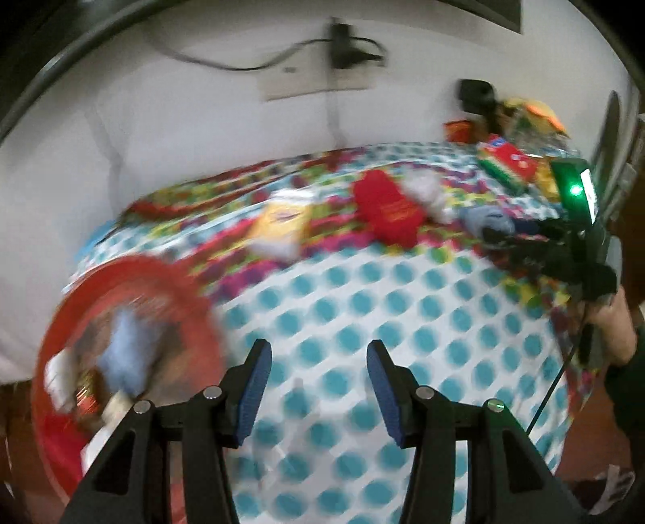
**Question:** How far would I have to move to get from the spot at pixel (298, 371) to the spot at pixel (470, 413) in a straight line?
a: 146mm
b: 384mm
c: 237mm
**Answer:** a

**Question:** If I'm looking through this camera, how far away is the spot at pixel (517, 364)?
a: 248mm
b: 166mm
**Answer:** b

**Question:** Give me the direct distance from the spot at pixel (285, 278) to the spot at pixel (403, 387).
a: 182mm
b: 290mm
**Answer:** a

